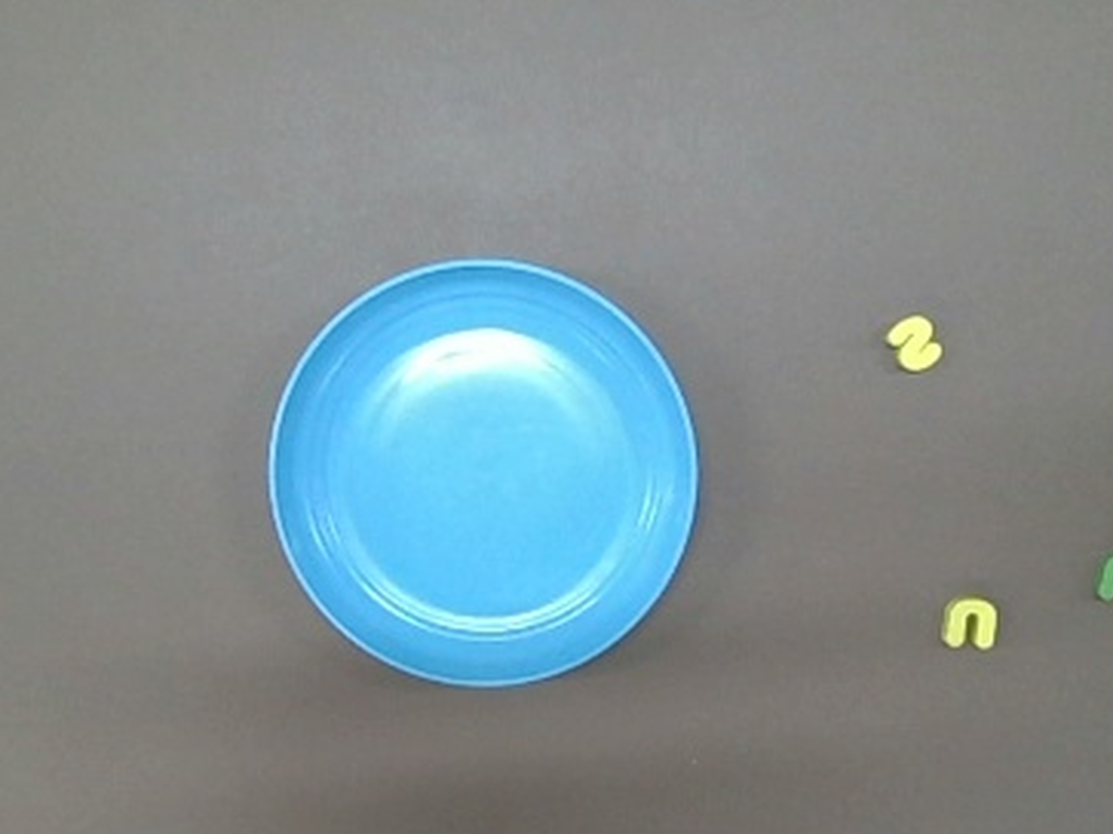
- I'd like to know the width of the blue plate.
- about 7.7 in
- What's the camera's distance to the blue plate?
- about 22.3 in
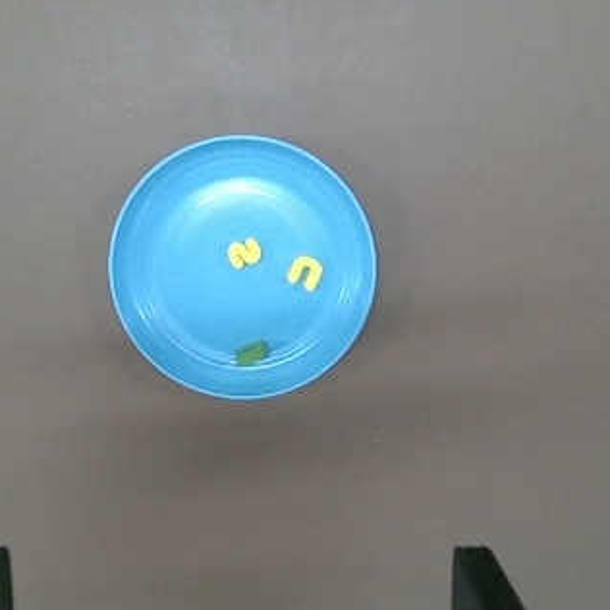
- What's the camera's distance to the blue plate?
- about 22.7 in
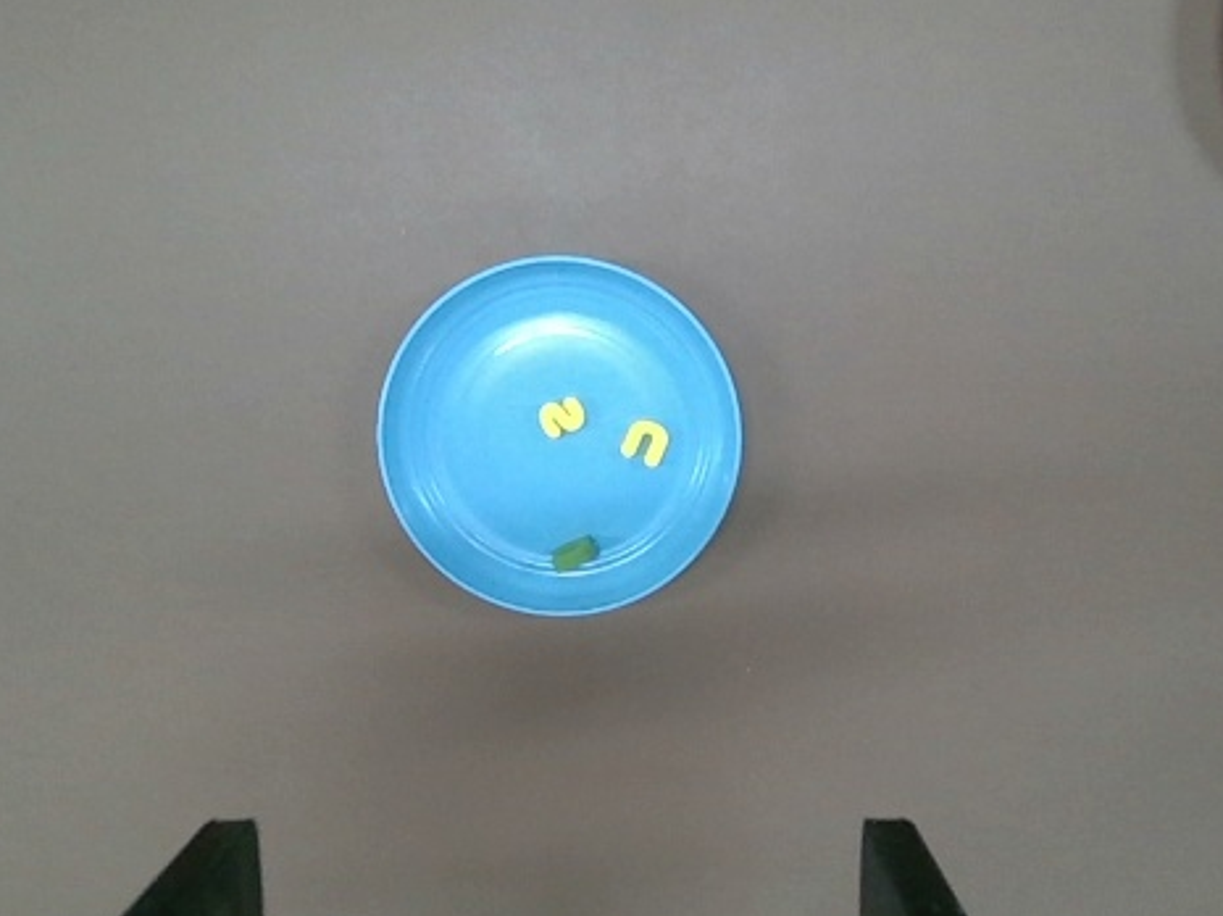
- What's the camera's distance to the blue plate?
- about 22.6 in
